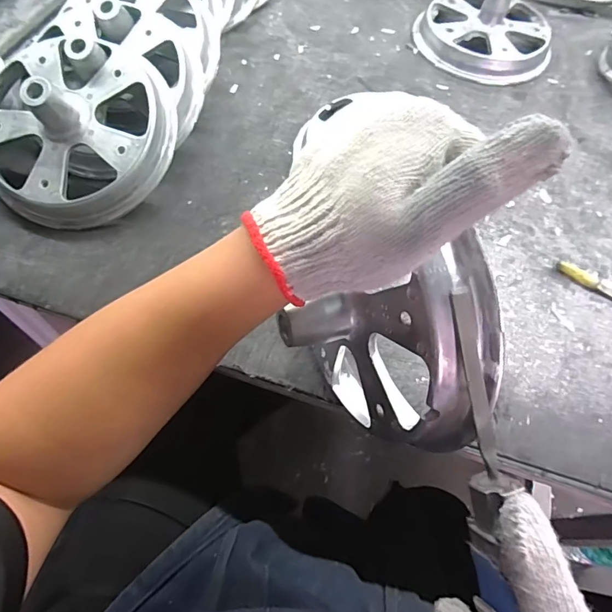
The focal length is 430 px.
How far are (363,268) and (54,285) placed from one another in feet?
1.137

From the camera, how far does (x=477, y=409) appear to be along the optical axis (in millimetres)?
222

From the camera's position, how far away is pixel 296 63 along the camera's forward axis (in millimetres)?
615

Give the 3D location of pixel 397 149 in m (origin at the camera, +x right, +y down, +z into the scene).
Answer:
(0.041, -0.071, 0.192)

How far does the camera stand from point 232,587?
427mm

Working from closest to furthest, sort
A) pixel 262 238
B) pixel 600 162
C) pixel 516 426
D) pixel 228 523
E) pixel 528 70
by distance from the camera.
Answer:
pixel 262 238
pixel 516 426
pixel 228 523
pixel 600 162
pixel 528 70

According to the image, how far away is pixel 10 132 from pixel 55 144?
0.054m

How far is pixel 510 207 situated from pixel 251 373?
367 millimetres

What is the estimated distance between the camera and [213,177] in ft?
1.673

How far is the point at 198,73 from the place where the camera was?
19.35 inches

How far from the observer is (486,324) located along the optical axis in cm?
22.4

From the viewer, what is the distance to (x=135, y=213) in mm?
464

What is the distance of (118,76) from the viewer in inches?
17.22

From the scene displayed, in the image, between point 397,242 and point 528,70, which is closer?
point 397,242

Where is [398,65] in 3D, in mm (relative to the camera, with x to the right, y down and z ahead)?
(135, -356, 629)

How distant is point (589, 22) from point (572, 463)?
2.376 feet

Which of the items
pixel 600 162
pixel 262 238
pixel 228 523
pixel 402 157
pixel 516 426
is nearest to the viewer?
pixel 402 157

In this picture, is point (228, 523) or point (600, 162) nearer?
point (228, 523)

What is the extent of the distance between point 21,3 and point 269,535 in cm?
83.0

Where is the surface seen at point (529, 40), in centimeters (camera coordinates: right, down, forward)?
(33.1, -39.8, 64.0)

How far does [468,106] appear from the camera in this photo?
0.602 meters

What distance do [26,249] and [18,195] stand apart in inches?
2.13

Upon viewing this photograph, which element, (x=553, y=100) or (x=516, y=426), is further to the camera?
(x=553, y=100)
